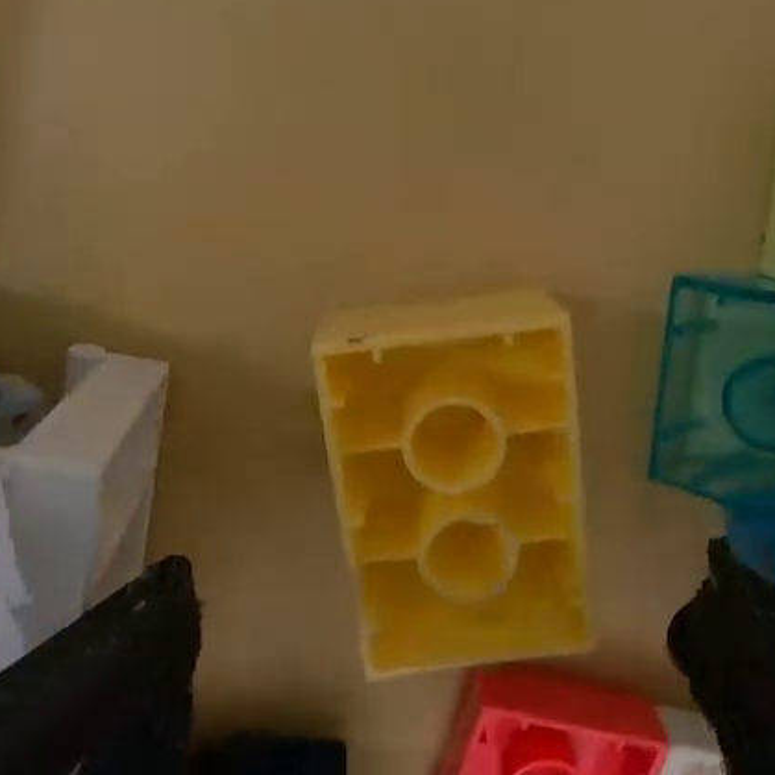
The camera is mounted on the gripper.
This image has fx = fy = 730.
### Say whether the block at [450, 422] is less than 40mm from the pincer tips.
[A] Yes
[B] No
A

